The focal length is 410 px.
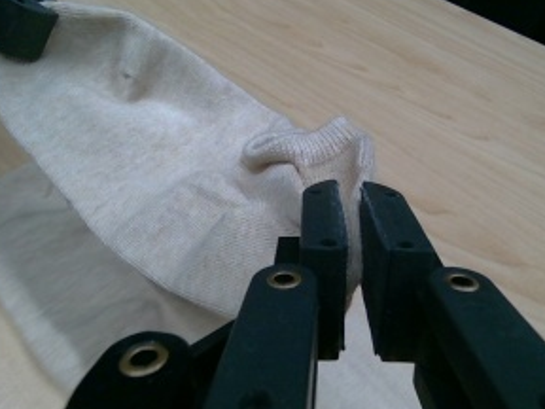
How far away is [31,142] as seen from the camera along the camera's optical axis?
145 mm

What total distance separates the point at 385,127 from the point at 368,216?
221 millimetres

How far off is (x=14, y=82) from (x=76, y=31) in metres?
0.028

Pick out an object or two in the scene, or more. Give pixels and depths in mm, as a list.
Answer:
- ribbed cuff (311, 150): 114 mm

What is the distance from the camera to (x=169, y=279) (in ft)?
0.362

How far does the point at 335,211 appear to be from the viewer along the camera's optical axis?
85 millimetres

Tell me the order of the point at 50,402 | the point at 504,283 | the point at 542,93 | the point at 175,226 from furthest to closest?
the point at 542,93, the point at 504,283, the point at 50,402, the point at 175,226

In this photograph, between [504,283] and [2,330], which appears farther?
[504,283]

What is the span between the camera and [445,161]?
0.888ft

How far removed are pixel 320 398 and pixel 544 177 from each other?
226 millimetres

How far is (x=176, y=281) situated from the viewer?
0.109 meters

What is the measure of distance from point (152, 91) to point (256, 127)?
4.8 cm

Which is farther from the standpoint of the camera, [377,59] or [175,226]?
[377,59]

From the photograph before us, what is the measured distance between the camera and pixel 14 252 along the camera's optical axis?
0.643ft

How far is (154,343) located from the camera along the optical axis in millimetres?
63

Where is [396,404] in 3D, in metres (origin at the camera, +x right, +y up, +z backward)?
(0.051, -0.081, -0.163)

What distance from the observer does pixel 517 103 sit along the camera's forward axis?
338 millimetres

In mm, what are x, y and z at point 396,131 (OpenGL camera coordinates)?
(90, 53, -288)
